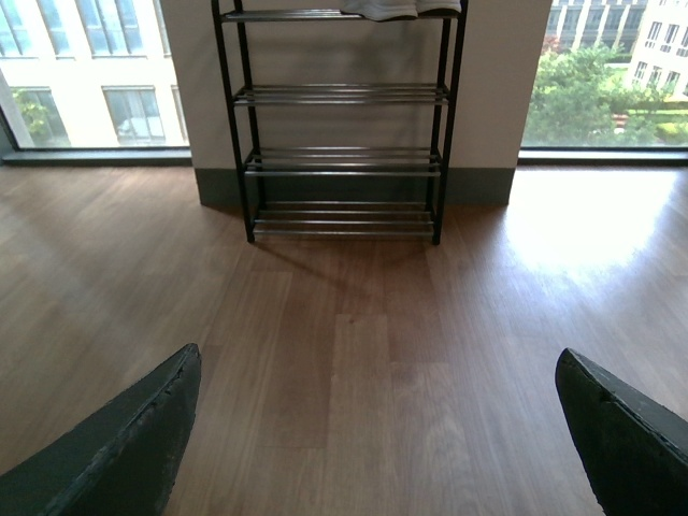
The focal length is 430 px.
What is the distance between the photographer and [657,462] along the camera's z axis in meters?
0.071

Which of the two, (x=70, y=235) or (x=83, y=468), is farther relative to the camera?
(x=70, y=235)

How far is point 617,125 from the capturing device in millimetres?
1515

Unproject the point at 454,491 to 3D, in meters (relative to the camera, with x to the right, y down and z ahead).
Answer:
(0.146, 0.303, 0.563)

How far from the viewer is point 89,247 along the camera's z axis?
1.074 m

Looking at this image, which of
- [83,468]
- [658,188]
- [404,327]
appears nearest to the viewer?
[83,468]

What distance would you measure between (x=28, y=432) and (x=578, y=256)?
3.784 feet

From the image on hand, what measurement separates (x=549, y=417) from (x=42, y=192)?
60.39 inches

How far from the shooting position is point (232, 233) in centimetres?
113.4

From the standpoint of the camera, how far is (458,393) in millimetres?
693

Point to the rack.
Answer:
[344,162]

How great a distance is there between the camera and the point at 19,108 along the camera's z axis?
1.549 meters

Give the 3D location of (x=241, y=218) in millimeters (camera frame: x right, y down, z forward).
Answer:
(-290, -125, 1205)

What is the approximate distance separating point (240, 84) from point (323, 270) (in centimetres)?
54.2

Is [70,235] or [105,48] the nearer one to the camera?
[70,235]

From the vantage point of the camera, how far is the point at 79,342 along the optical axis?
2.594 feet

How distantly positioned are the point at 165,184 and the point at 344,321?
906mm

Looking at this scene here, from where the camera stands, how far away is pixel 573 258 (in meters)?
1.030
